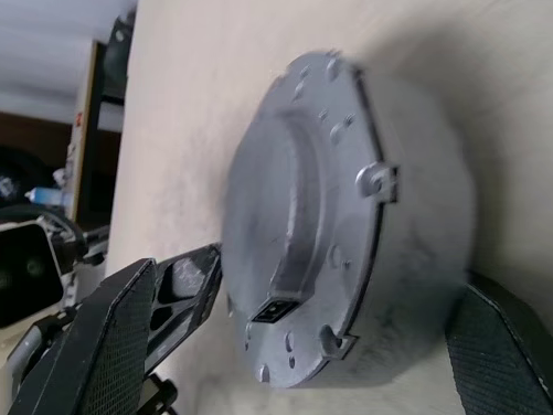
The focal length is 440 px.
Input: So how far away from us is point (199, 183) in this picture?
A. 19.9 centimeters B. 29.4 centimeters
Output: B
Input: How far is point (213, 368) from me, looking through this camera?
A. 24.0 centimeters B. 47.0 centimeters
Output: A
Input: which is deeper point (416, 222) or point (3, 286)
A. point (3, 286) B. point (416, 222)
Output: A
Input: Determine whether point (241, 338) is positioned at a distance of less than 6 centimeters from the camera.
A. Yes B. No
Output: B
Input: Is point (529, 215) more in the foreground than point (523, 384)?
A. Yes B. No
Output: B
